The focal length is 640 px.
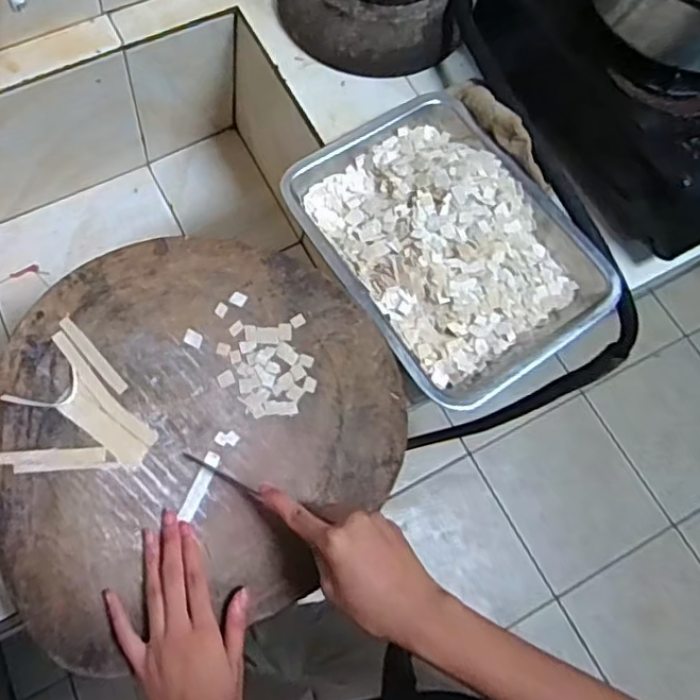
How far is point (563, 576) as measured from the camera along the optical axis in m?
1.420

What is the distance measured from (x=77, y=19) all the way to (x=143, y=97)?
0.484 ft

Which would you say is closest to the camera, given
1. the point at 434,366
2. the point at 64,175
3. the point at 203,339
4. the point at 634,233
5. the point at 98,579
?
the point at 98,579

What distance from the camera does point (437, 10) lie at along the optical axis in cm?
73.5

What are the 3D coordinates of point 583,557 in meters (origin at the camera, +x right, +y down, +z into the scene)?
(0.431, 0.380, 1.441)

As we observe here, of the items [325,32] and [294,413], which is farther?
[325,32]

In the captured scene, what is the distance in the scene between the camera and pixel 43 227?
910 millimetres

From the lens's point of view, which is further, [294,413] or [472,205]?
[472,205]

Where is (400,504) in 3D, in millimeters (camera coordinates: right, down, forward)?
(86, 294, 1408)

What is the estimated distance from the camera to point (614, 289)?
68.4cm

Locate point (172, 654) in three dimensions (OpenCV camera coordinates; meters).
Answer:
(-0.137, 0.220, 0.508)

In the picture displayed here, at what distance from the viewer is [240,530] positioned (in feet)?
1.849

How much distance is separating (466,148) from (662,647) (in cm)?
112.4

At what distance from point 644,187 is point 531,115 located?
0.151m

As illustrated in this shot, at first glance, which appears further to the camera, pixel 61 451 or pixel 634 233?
pixel 634 233

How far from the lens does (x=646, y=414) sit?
5.042ft

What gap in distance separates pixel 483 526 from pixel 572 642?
0.765 feet

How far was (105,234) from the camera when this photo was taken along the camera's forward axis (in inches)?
37.04

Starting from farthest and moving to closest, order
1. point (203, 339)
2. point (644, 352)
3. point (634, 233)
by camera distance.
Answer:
point (644, 352)
point (634, 233)
point (203, 339)

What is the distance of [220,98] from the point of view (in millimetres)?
906

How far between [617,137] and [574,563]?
38.25 inches

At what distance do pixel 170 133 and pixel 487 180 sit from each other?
49.4 cm

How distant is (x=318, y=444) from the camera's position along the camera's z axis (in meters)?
0.590
